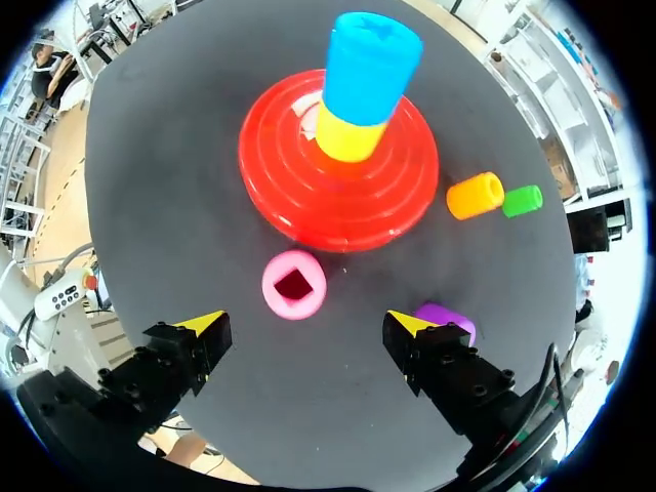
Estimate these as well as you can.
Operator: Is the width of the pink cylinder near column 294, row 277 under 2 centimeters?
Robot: no
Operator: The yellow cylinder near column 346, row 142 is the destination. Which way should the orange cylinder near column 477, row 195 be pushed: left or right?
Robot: left
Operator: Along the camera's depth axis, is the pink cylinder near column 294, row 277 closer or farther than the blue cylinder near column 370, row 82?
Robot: farther
